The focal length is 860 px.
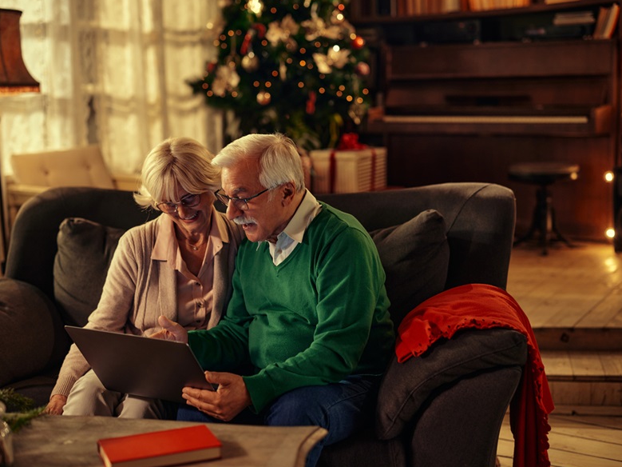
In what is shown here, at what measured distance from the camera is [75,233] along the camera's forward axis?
2.62 m

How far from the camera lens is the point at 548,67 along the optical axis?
564cm

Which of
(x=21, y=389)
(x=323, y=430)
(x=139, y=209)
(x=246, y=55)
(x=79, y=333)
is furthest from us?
(x=246, y=55)

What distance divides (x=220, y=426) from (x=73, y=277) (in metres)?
1.12

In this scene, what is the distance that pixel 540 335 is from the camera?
355 cm

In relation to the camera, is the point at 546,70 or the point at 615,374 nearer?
the point at 615,374

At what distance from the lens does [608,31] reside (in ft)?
17.7

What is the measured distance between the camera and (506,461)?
280 cm

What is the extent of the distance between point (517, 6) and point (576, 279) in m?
2.09

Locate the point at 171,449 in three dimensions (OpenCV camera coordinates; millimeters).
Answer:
(-248, 382, 1532)

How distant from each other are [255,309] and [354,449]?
447mm

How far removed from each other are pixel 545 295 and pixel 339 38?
91.4 inches

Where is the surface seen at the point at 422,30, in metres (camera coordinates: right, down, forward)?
(0.80, -1.44, 6.17)

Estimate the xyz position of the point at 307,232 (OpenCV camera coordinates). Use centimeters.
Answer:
(-1, 0, 216)

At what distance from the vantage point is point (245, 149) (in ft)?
6.97

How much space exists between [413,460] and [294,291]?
19.4 inches

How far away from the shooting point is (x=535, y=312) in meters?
3.81

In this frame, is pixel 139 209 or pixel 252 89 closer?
pixel 139 209

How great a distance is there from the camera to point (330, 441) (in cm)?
202

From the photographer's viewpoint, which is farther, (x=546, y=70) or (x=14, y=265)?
(x=546, y=70)

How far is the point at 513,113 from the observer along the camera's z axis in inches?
220

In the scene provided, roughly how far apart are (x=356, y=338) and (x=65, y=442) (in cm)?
70

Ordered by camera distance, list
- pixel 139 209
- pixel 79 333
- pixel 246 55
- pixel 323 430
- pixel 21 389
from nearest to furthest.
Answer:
pixel 323 430, pixel 79 333, pixel 21 389, pixel 139 209, pixel 246 55
